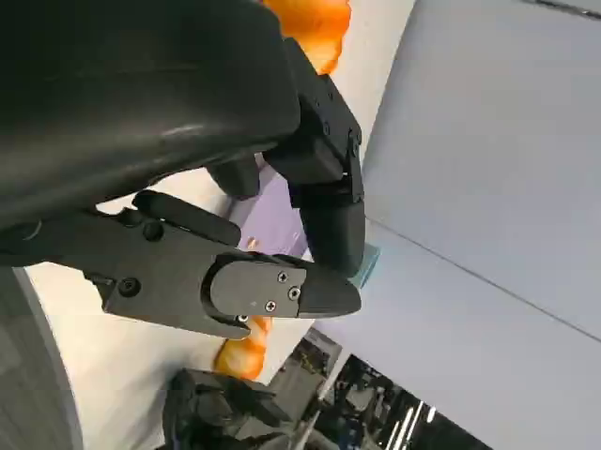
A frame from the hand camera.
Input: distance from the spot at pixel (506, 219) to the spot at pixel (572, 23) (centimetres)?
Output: 26.7 cm.
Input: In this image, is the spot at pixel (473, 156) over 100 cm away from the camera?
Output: No.
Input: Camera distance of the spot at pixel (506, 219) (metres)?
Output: 0.565 m.
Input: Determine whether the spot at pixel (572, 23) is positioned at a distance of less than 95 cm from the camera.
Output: Yes.
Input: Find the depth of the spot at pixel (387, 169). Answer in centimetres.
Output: 64.9 cm.
